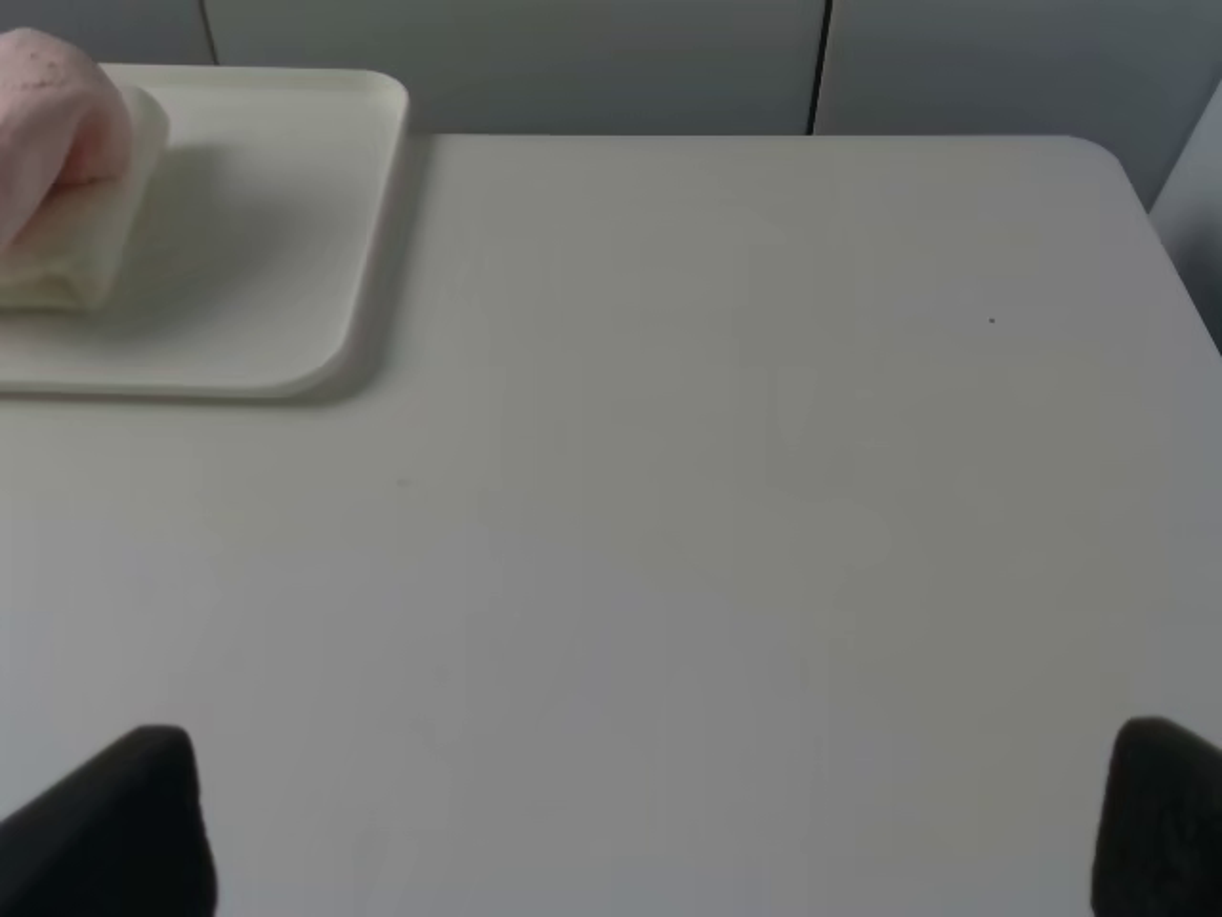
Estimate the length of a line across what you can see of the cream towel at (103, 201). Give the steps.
True size ≈ 11.8 cm
Opposite edges: (28, 309), (165, 113)
Apparent size = √((165 − 28)² + (309 − 113)²) = 239 px
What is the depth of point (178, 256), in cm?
55.1
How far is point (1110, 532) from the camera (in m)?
0.47
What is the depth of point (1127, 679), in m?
0.43
